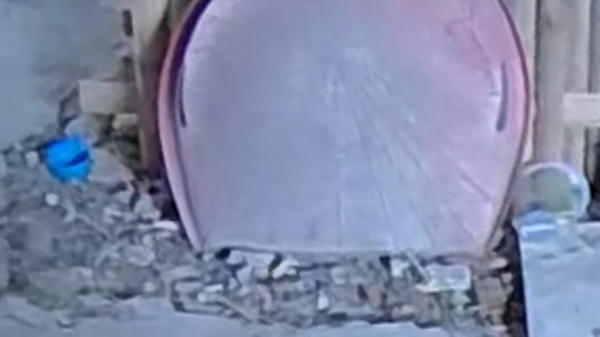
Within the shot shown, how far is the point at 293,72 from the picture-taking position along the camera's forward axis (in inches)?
58.49

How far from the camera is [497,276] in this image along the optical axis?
1469 mm

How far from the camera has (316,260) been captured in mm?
1484

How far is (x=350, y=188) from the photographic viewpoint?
55.63 inches

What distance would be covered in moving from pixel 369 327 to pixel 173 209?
0.337 meters

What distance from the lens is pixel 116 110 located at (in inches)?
66.06

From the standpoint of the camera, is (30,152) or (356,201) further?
(30,152)

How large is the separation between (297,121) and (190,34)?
22.8 centimetres

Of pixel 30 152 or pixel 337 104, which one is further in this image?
pixel 30 152

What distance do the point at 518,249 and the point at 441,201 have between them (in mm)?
132

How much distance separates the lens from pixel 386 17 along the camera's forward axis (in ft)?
4.664

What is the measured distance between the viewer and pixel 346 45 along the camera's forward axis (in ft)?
4.710

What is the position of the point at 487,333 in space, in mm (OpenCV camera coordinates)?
(209, 184, 1370)

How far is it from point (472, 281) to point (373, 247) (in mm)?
124

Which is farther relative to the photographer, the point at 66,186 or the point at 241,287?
the point at 66,186

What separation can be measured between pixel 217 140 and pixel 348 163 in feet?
0.663

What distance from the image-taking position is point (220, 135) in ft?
4.986

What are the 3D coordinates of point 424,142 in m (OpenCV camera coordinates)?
(0.146, -0.031, 1.428)

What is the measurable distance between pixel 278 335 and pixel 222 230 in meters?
0.173

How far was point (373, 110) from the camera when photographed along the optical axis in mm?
1410

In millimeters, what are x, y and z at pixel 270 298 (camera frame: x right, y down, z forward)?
(-34, 152, 1452)
